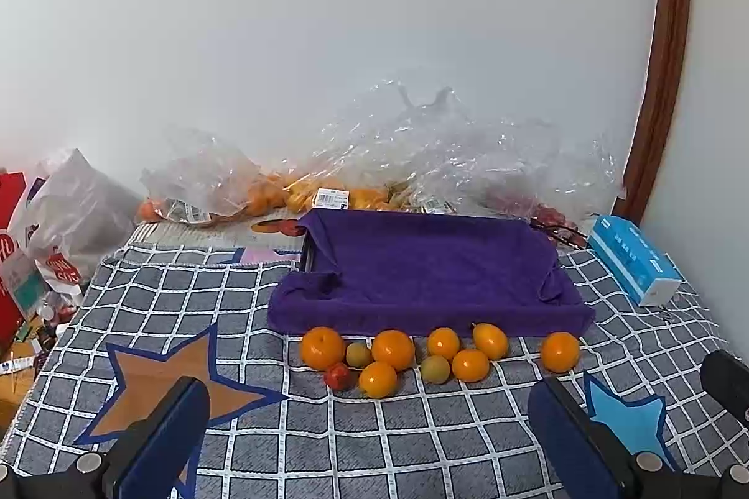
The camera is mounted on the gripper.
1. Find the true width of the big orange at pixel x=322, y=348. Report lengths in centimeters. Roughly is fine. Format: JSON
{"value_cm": 4}
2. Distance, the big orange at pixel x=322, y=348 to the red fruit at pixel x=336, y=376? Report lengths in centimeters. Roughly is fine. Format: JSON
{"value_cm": 3}
